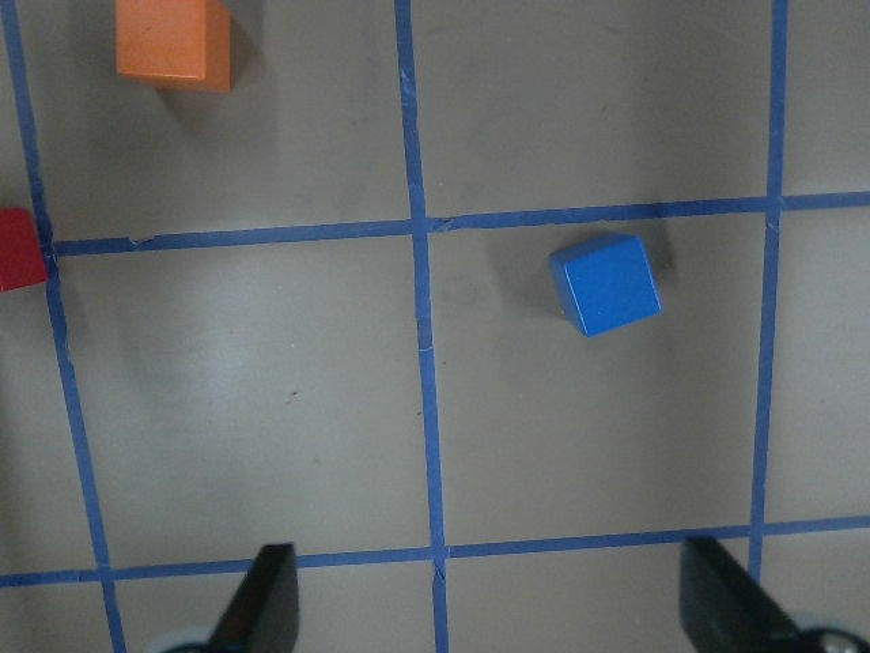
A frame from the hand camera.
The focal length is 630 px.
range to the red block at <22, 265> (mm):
392
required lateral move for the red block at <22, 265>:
left
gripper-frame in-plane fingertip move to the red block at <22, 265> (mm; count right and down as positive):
(-271, -69)
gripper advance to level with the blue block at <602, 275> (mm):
224
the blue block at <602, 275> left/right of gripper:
right
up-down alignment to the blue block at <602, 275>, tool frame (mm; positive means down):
-64
